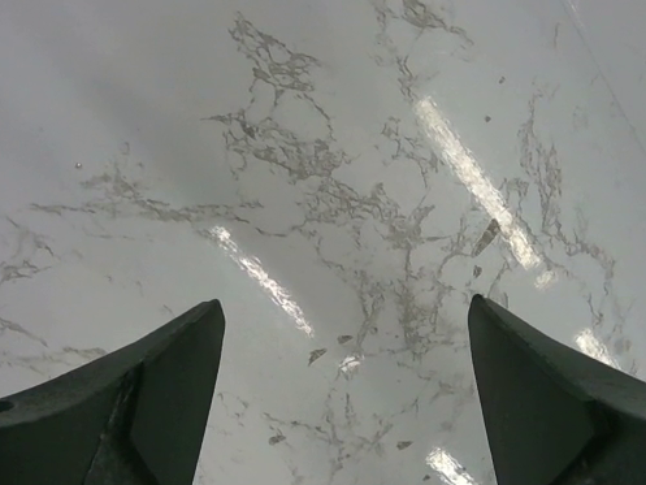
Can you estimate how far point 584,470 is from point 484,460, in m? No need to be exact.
Straight line: 0.31m.
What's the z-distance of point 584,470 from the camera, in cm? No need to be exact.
Maybe 8cm.
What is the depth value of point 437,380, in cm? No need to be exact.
It's roughly 33cm from the lens.
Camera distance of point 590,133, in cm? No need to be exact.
30cm, roughly.
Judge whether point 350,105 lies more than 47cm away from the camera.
no
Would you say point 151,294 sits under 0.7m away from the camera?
yes
